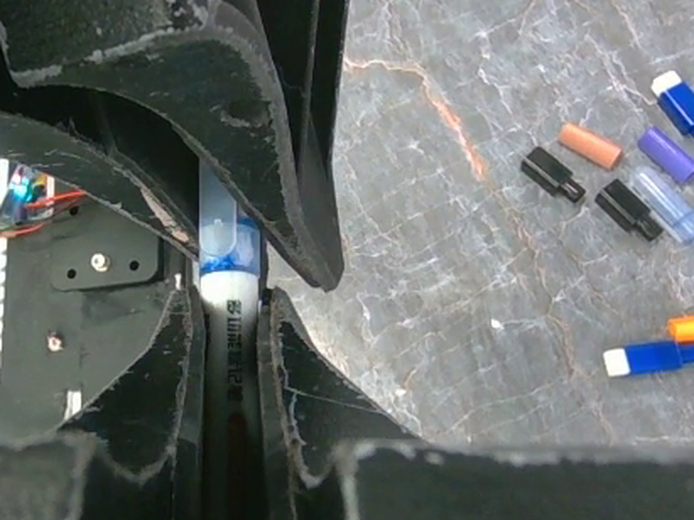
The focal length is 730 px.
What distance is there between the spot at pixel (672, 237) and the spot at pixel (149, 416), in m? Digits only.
0.352
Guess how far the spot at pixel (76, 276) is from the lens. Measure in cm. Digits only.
41.2
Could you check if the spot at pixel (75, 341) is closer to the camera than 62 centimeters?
yes
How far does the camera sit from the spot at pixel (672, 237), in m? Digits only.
0.382
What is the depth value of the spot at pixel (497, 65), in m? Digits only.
0.422
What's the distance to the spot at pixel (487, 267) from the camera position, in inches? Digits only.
15.4
